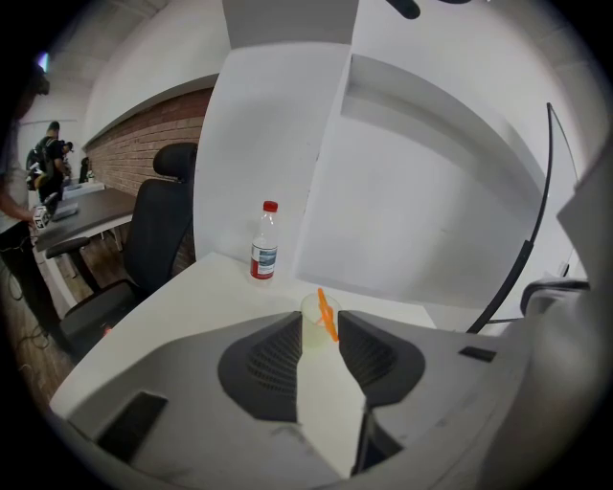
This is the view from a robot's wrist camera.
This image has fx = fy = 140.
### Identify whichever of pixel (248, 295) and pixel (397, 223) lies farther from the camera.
My answer is pixel (397, 223).

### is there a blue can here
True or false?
False

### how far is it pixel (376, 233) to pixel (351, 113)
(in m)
Just about 0.444 metres.

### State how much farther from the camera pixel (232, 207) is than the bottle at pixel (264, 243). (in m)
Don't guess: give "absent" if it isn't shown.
It's 0.063 metres deeper.

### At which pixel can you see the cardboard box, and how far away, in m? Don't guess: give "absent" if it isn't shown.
absent

